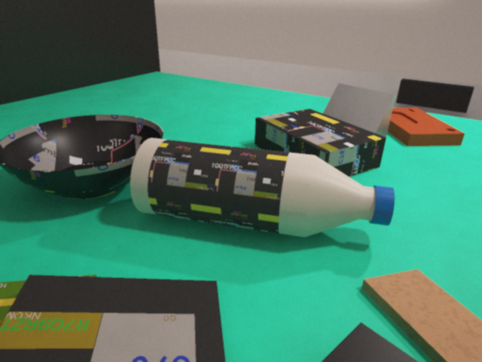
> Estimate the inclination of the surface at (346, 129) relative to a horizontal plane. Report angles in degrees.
roughly 0°
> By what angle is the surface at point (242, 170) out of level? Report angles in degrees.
roughly 39°
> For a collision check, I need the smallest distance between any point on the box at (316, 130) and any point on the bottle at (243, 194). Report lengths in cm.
roughly 5 cm
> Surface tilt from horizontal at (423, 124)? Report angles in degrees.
roughly 0°
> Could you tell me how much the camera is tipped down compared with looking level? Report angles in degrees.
roughly 27°
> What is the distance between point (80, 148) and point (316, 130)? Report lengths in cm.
roughly 27 cm
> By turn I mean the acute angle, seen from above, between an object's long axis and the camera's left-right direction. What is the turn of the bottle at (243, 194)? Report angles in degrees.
roughly 14°
